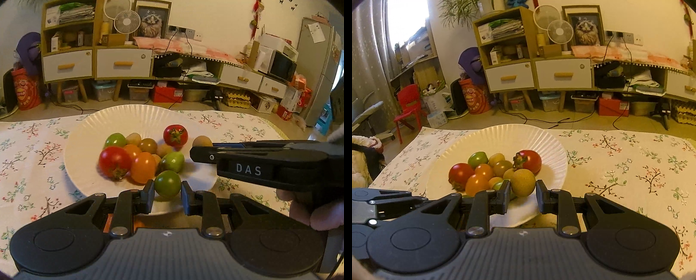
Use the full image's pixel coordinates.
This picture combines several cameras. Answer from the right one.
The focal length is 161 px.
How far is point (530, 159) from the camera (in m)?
0.203
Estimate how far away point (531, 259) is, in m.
0.042
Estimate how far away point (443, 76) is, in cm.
159.2
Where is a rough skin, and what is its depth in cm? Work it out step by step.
Position in the image: (522, 182)
Edges: (522, 168), (524, 196)
Apparent size = √((524 − 522)² + (196 − 168)²) = 28 px
Actual size ≈ 2.5 cm
Distance from the camera = focal length × actual size / apparent size = 161 × 2.5 / 28 = 14.4 cm
